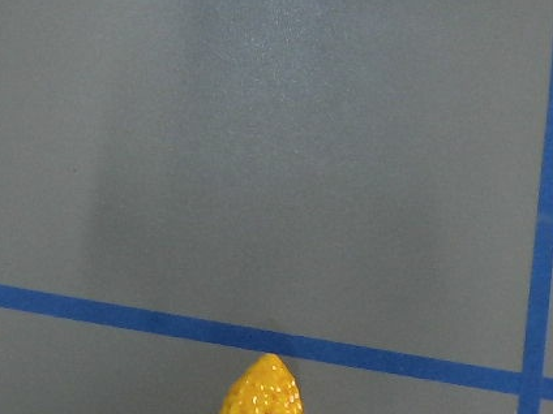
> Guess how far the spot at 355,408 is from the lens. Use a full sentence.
In this image, the depth of the spot at 355,408 is roughly 27.3cm.
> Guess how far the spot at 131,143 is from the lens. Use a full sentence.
In this image, the depth of the spot at 131,143 is roughly 28.0cm.
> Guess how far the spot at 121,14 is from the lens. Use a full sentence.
In this image, the depth of the spot at 121,14 is roughly 28.8cm.
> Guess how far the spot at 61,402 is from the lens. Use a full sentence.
In this image, the depth of the spot at 61,402 is roughly 26.1cm.
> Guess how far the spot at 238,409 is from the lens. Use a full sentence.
In this image, the depth of the spot at 238,409 is roughly 24.0cm.
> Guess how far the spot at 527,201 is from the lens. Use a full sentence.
In this image, the depth of the spot at 527,201 is roughly 29.4cm.
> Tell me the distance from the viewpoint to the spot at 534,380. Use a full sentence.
The scene depth at the spot at 534,380 is 28.3cm.
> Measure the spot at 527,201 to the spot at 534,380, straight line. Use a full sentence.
A string stretched from the spot at 527,201 to the spot at 534,380 would measure 8.4cm.
